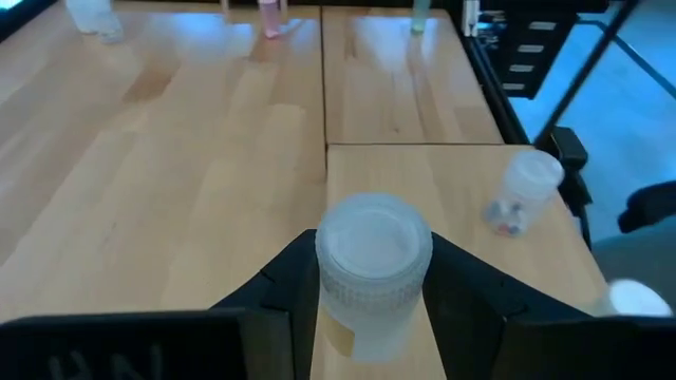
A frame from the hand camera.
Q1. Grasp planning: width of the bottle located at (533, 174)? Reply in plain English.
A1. The true width of the bottle located at (533, 174) is 3.1 cm.

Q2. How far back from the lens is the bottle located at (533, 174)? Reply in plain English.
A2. The camera sees the bottle located at (533, 174) at a depth of 22.1 cm.

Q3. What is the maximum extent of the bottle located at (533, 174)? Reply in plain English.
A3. Measured along its longest side, the bottle located at (533, 174) is about 6.8 cm.

